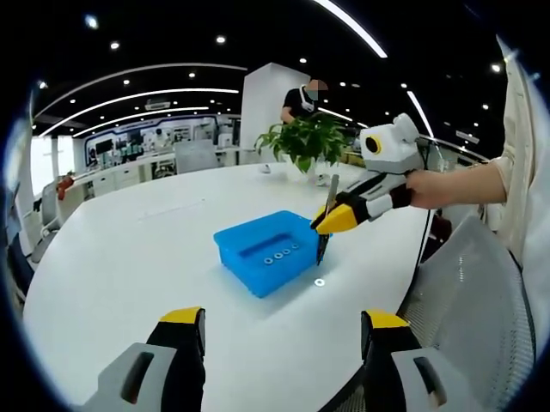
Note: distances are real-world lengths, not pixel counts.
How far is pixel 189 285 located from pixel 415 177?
0.355 metres

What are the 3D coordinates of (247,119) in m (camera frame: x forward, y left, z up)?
(2.956, 0.722, 1.959)

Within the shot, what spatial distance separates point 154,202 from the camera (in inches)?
20.43

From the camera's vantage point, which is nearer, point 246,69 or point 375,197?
point 375,197

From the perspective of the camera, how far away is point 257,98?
2608mm

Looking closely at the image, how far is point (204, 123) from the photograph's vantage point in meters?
4.105

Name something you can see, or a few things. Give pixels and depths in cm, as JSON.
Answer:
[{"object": "potted plant", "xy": [305, 142], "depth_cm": 62.1}]

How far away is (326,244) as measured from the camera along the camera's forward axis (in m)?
0.226

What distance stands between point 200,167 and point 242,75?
3.088 meters

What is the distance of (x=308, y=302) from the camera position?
0.231 meters

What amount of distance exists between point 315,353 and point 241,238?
0.709ft

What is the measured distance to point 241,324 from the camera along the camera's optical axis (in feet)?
0.624

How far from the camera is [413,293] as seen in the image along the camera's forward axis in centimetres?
23.8

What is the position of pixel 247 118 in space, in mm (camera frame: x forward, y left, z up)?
(2932, 701, 1962)

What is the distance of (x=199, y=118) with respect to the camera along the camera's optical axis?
3.997 meters

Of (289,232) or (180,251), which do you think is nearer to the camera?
(180,251)

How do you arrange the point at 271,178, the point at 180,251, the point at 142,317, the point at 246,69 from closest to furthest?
the point at 142,317 < the point at 180,251 < the point at 271,178 < the point at 246,69

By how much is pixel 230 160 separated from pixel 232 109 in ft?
6.962
